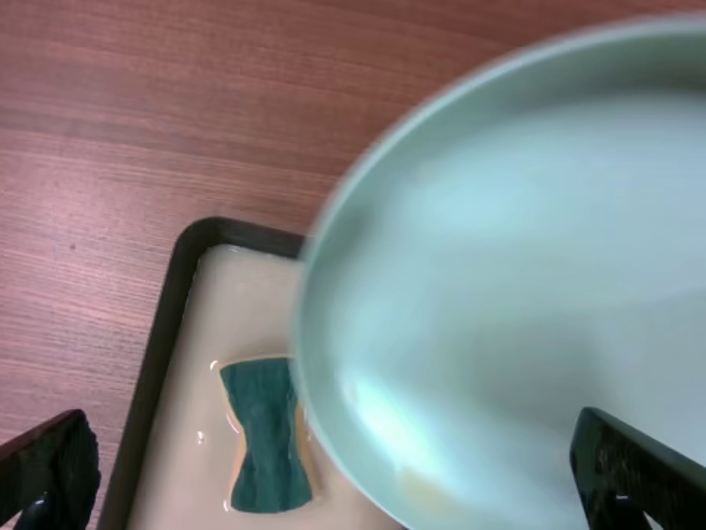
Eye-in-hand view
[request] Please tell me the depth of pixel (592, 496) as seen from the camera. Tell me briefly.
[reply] Somewhere near 8.9 centimetres.
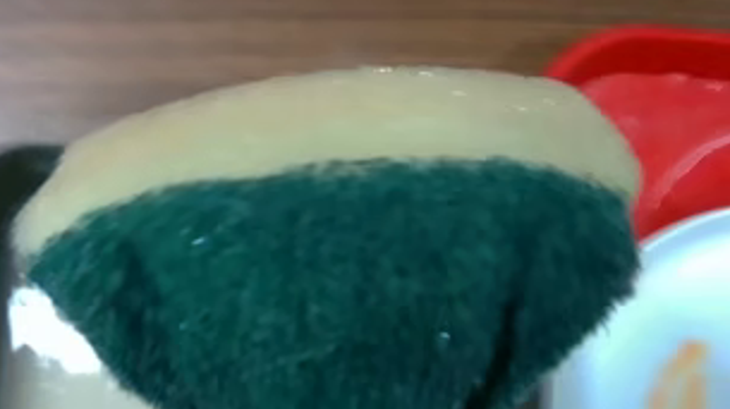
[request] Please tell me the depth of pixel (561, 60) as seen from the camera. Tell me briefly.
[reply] Somewhere near 28.3 centimetres.
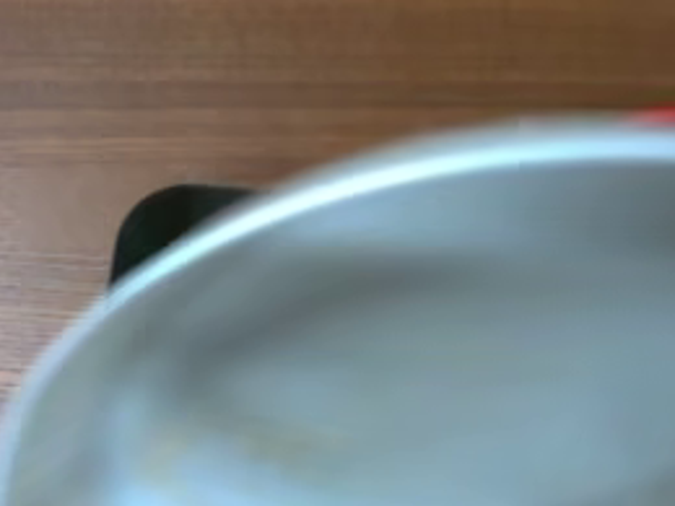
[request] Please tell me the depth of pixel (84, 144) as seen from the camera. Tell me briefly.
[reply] Somewhere near 37.3 centimetres.
